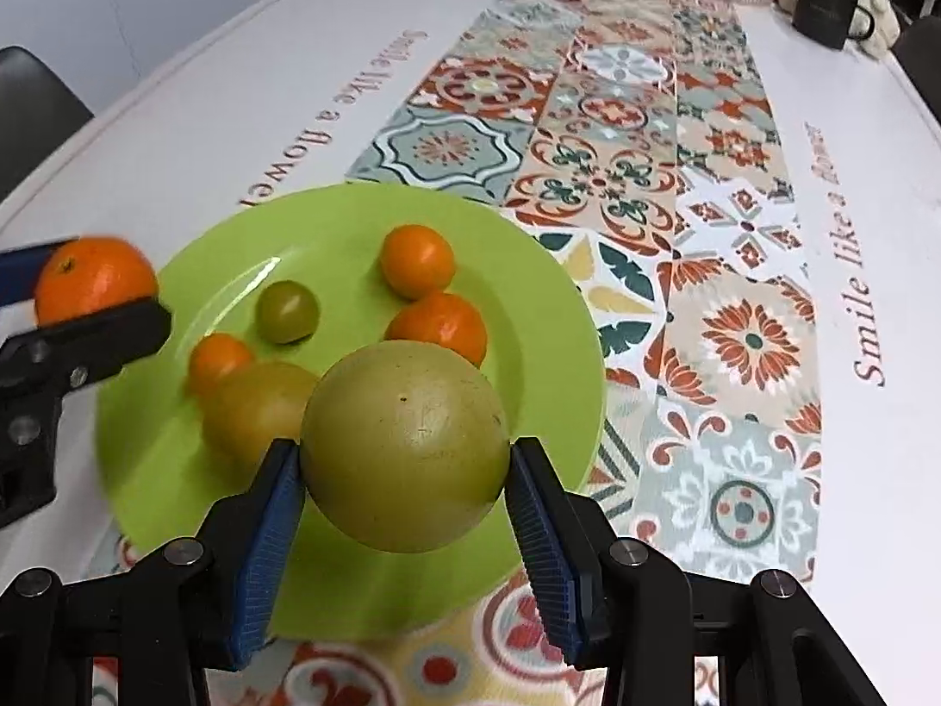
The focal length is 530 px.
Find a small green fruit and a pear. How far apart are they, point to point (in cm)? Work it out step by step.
Small green fruit: at (288, 309), depth ≈ 22.5 cm
Pear: at (252, 417), depth ≈ 16.8 cm
Difference in the image plane ≈ 3.5 cm
Depth difference = 22.5 - 16.8 = 5.7 cm
Total distance = √(difference in the image plane² + depth difference²) = √(3.5² + 5.7²) = 6.7 cm
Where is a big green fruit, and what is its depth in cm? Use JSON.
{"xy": [404, 456], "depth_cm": 10.3}
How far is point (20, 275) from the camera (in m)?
0.137
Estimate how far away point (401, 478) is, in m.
0.103
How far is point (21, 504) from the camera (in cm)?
7.3
